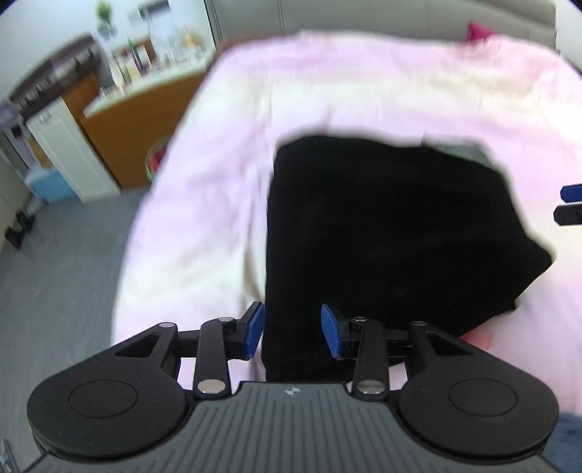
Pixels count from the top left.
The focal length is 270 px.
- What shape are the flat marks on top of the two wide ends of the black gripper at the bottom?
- They are round, looking like ovals from this angle.
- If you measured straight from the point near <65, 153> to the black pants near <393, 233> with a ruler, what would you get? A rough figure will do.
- My estimate is 1668 mm.
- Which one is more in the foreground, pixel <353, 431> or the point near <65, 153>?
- That's pixel <353, 431>.
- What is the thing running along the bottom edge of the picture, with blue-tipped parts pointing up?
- A black robot gripper.
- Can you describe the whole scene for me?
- A dark piece of clothing is spread out on a bed with a pale pink and white cover. A black gripper with blue-tipped fingers reaches in from the bottom, and another dark object with a blue tip pokes in at the right edge. Behind the bed on the left are a grey floor and some blurry brown and white furniture.
